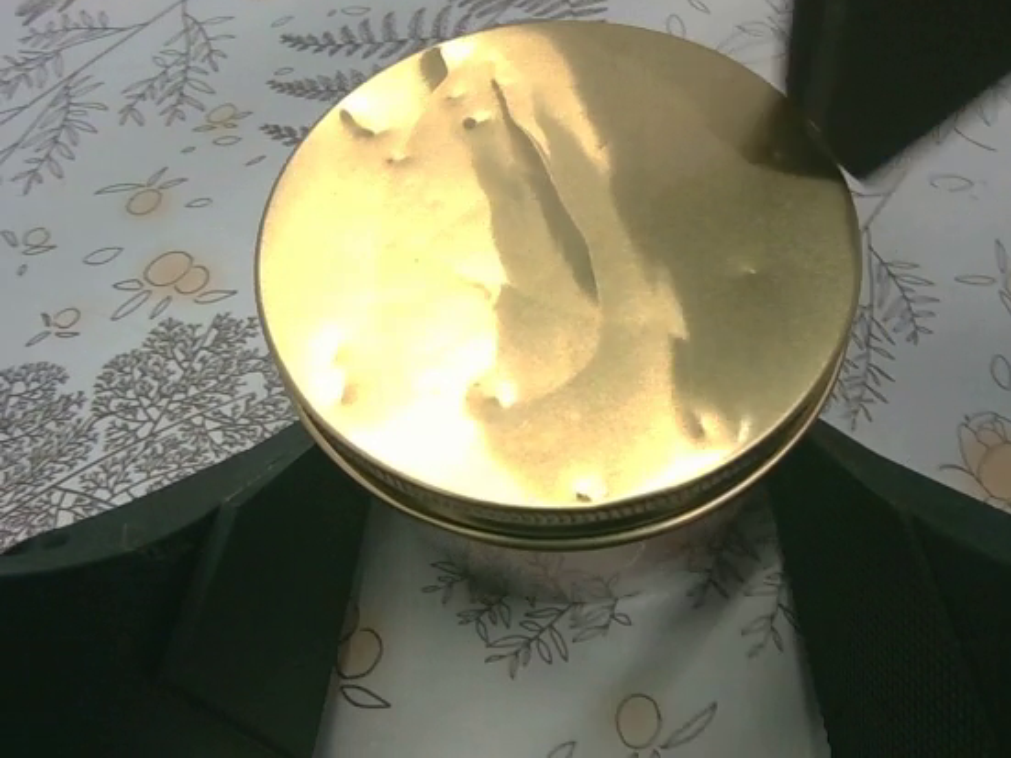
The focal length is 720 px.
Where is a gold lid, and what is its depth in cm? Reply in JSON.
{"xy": [560, 248], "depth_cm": 9.4}
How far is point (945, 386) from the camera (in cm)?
15.7
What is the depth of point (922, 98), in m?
0.087
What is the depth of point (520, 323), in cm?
8.9
